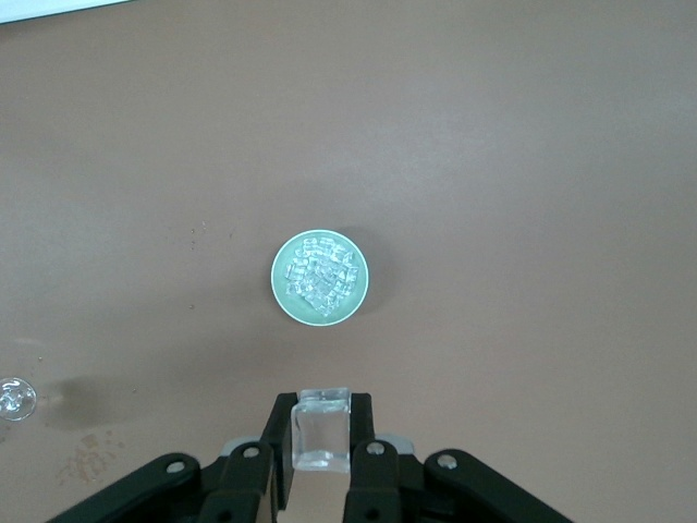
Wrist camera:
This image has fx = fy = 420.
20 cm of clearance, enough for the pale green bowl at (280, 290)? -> Yes
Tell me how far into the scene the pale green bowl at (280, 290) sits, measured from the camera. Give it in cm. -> 59.8
